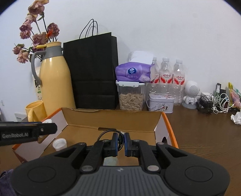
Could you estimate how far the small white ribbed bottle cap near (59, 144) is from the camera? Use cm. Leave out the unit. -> 25.3
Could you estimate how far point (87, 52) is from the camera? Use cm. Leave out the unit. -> 41.5
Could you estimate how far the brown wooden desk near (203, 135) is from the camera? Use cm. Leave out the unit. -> 28.5
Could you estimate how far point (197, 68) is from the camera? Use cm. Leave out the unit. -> 45.1
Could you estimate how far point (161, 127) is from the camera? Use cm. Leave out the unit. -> 27.6
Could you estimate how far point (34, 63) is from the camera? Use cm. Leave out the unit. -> 58.2
